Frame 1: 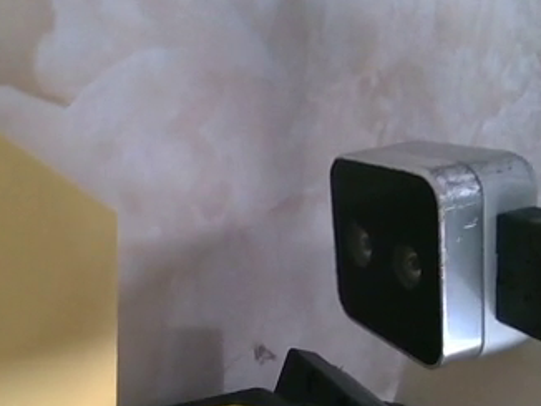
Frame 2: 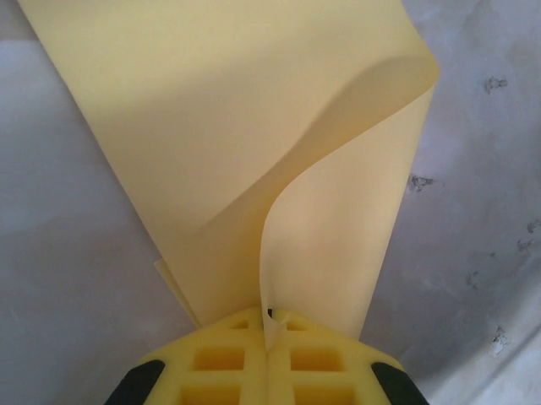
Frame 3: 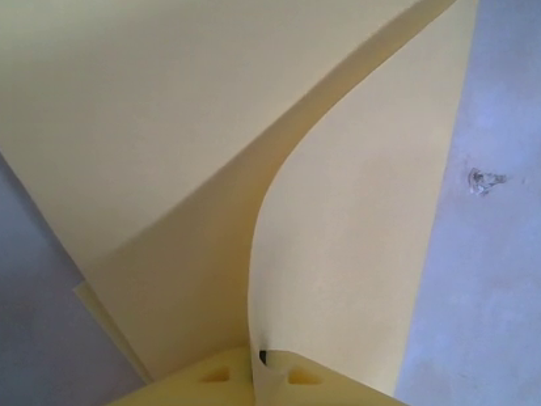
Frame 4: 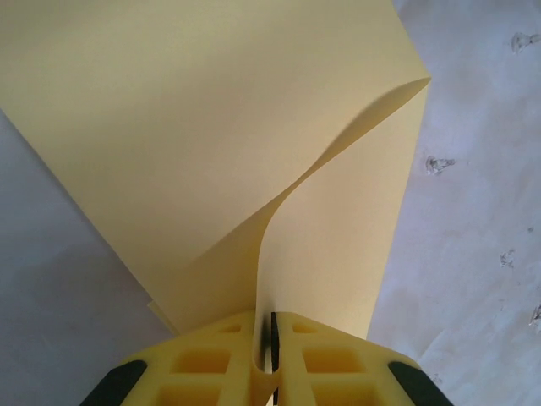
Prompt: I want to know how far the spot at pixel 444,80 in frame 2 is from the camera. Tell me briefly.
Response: 11.5 centimeters, roughly.

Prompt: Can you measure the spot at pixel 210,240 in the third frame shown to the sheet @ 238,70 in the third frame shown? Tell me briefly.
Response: Best guess: 2.9 centimeters.

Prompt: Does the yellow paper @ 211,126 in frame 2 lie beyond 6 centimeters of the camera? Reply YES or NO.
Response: YES.

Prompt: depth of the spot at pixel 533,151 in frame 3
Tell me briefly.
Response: Maybe 12.5 centimeters.

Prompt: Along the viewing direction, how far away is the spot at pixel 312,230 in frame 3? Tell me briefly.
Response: 9.5 centimeters from the camera.

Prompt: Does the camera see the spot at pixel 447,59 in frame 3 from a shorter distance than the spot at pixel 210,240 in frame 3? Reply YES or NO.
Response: NO.

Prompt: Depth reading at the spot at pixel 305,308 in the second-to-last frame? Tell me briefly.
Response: Depth: 9.6 centimeters.

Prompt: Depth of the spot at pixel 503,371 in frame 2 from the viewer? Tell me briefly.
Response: Looks like 15.8 centimeters.

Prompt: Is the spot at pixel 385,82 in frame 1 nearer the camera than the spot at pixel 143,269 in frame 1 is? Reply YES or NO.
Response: NO.

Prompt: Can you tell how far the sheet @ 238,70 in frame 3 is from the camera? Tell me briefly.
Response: Roughly 8.6 centimeters.

